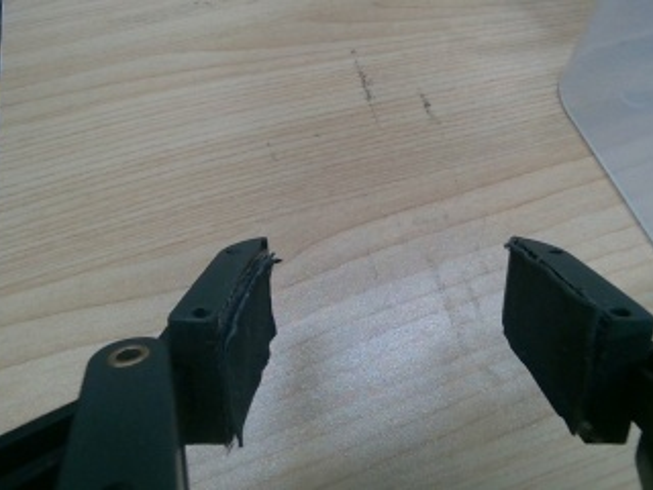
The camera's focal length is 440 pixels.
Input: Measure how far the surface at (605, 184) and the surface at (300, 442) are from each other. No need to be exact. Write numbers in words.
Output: five inches
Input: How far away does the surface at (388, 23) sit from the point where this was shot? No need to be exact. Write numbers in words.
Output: eight inches
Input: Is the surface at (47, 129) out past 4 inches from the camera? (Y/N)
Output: Y
